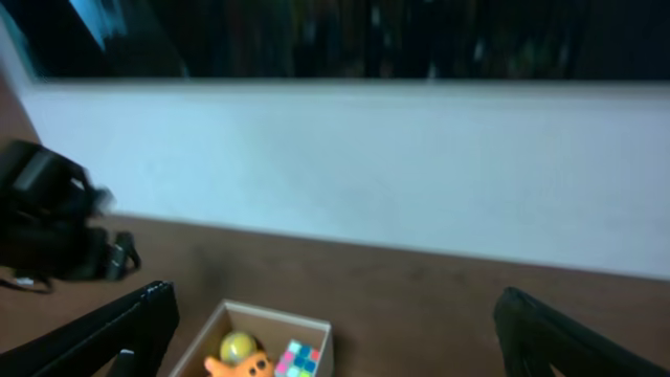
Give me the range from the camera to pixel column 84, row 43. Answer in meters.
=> 0.828 m
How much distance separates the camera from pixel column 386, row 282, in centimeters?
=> 71.7 cm
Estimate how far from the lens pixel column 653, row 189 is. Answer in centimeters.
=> 61.1 cm
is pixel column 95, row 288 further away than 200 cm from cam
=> no
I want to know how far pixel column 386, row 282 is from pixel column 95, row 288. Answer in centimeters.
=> 64.1 cm
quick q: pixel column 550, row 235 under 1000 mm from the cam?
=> yes
